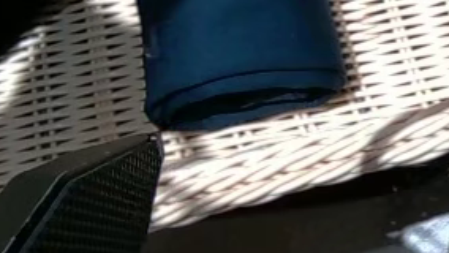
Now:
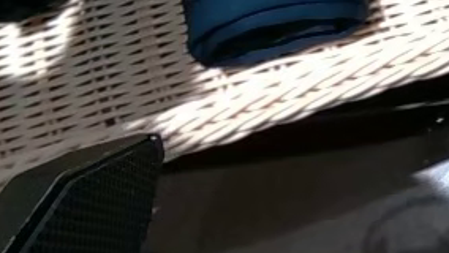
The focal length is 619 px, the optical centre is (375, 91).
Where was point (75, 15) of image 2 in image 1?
[23, 60]
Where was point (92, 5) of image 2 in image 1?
[43, 52]
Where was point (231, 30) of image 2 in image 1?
[195, 95]
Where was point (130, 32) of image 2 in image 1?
[83, 84]
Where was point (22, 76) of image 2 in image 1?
out of view
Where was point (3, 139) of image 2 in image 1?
out of view
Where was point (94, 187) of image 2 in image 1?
on the gripper
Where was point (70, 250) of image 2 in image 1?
on the gripper
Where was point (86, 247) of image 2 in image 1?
on the gripper
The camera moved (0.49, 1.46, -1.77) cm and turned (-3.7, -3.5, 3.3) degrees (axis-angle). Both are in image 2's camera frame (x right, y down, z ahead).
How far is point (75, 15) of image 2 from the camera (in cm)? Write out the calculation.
Match in image 1: (23, 60)
Lens distortion: too large to triangulate
Depth ≈ 28.9 cm
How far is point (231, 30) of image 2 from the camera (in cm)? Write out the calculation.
Match in image 1: (195, 95)
Lens distortion: small
Corrected for the turn = (195, 95) rotated by (3.7, 3.5, -3.3) degrees = (235, 64)
Parallax in y = 64 − 30 = 34 px
Pixels from centre = 64 − 91 = -27 px
Depth = (focal length × move down − pixels from centre × move ahead) ÷ parallax = (619 × 1.46 − (-27) × (-1.77)) ÷ 34 = (903.74 − 47.79) ÷ 34 = 855.95 ÷ 34 = 25.2 cm
